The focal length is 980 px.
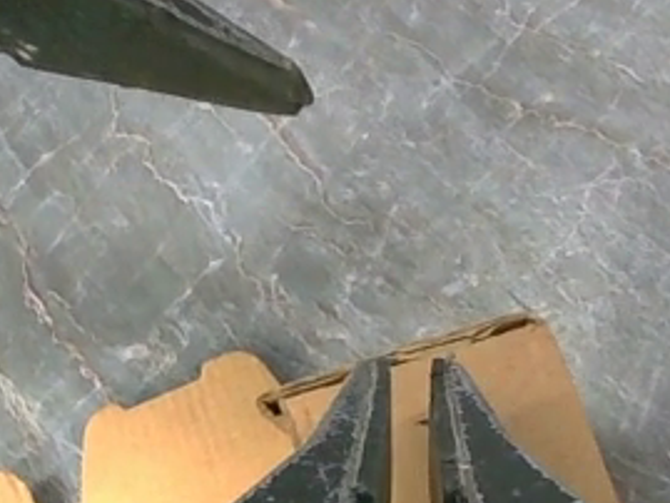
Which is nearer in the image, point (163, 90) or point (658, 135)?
point (163, 90)

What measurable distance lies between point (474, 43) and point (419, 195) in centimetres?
4.9

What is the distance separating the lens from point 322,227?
289mm

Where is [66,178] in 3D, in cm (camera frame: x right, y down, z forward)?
(-8.7, -2.4, 32.7)

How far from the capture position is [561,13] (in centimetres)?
28.1

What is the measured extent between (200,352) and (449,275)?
7.8 centimetres

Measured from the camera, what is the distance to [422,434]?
16.1 centimetres

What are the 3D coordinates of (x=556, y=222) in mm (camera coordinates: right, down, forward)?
(61, -8, 264)

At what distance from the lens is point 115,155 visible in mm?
322

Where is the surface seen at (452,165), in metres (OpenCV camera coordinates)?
(0.034, -0.025, 0.280)

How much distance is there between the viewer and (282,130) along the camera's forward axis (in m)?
0.30

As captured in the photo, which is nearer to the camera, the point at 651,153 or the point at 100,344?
the point at 651,153

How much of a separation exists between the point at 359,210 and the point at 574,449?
138 mm

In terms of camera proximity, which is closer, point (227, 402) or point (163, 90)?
point (163, 90)

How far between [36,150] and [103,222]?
40 mm

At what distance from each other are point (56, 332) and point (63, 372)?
0.01 m

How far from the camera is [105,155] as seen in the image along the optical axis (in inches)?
12.76

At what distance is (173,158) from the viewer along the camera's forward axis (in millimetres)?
314

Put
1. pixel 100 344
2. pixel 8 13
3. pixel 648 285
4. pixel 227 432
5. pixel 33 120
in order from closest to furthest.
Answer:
pixel 8 13
pixel 648 285
pixel 227 432
pixel 100 344
pixel 33 120

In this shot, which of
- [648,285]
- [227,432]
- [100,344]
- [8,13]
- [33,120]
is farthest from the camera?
[33,120]

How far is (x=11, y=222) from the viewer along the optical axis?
1.082 ft

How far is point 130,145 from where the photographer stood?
0.32 meters

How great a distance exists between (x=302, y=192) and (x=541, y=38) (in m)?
0.08
